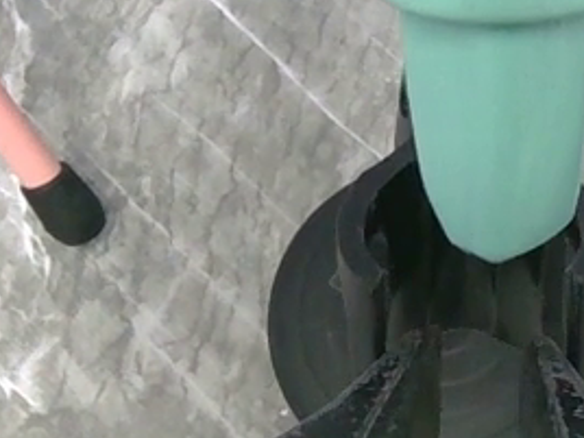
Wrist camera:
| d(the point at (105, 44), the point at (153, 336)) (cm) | 11.6 |
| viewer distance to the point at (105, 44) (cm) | 38.2 |
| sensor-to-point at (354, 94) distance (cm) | 36.3 |
